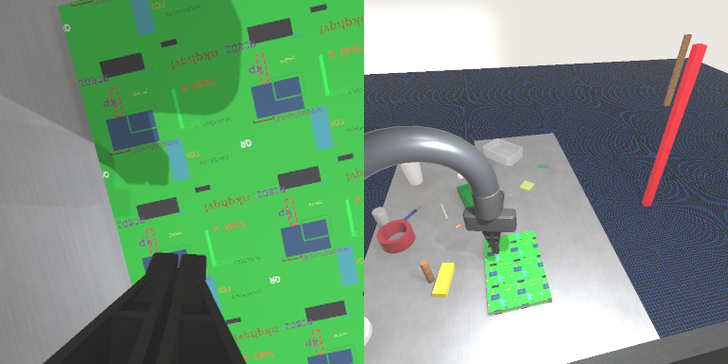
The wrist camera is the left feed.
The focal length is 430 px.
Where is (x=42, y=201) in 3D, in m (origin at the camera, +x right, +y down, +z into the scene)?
(-0.076, 0.011, 0.241)

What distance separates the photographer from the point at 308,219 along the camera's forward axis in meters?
0.212

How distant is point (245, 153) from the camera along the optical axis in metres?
0.209

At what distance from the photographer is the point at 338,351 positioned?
8.83 inches

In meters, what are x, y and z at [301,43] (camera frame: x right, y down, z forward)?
(0.057, -0.066, 0.197)

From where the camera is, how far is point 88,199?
0.784 ft

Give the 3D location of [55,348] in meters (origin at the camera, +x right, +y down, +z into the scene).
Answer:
(-0.073, 0.096, 0.257)

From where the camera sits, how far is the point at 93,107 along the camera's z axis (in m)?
0.210

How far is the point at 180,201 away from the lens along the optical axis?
0.216 m

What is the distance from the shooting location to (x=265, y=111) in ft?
0.669

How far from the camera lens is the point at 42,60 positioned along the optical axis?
0.743 ft

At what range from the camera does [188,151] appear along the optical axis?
211mm
